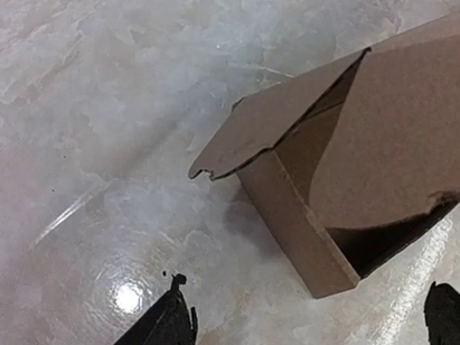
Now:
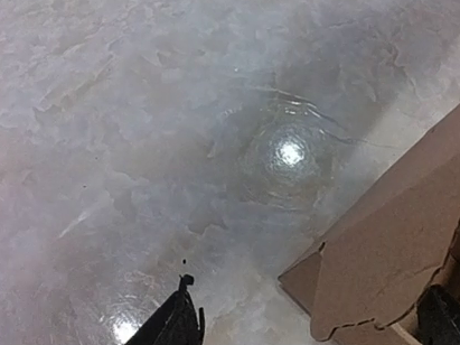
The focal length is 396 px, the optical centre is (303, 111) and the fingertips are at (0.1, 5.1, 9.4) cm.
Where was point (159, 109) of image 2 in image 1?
[133, 96]
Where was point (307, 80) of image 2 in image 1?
[299, 55]
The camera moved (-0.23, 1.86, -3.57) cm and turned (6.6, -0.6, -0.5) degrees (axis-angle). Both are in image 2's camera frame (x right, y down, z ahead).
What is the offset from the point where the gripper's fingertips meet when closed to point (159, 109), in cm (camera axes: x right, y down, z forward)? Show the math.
In image 1: (133, 96)
Lens distortion: noticeable, but triangulation still works here
With the camera's turn undone = (133, 96) rotated by (-6.6, 0.6, 0.5) degrees = (137, 140)
Disparity in y = 140 - 109 = 31 px
Pixels from centre = 140 - 111 = 29 px
Depth = (focal length * move down - pixels from centre * move ahead) / disparity = (396 * 1.86 - 29 * (-3.57)) / 31 = (736.56 - (-103.53)) / 31 = 840.09 / 31 = 27.1 cm
Right of the camera: about -10.3 cm
Down from the camera: about -0.2 cm
Offset = (right, down, depth) - fingertips = (-10.3, -0.2, 27.1) - (0.1, 5.1, 9.4) = (-10.4, -5.3, 17.7) cm
Is that point where the fingertips would close? no
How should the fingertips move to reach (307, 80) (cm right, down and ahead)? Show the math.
In image 1: (299, 55)
Lens distortion: small
With the camera's turn undone = (299, 55) rotated by (-6.6, 0.6, 0.5) degrees = (303, 101)
Disparity in y = 101 - 80 = 21 px
Pixels from centre = 101 - 111 = -10 px
Depth = (focal length * move down - pixels from centre * move ahead) / disparity = (396 * 1.86 - (-10) * (-3.57)) / 21 = (736.56 - 35.7) / 21 = 700.86 / 21 = 33.4 cm
Right of the camera = (x - centre x) * depth / focal length = (307 - 303) * 33.4 / 396 = 0.3 cm
Down from the camera = (y - centre y) * depth / focal length = (80 - 111) * 33.4 / 396 = -2.6 cm
Offset = (right, down, depth) - fingertips = (0.3, -2.6, 33.4) - (0.1, 5.1, 9.4) = (0.2, -7.7, 24.0) cm
Is that point where the fingertips would close? no
